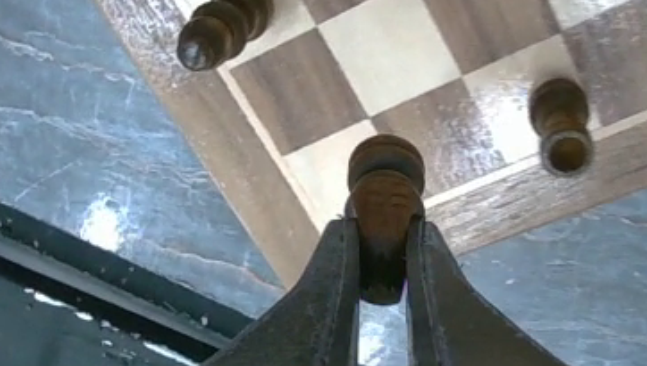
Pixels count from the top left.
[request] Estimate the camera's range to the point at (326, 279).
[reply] 11.1 centimeters.
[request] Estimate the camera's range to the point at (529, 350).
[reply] 8.3 centimeters.
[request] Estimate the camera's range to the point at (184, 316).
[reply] 31.4 centimeters.
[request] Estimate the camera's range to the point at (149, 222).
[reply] 28.7 centimeters.
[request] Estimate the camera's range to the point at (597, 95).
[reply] 20.7 centimeters.
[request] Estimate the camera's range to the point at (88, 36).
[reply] 25.6 centimeters.
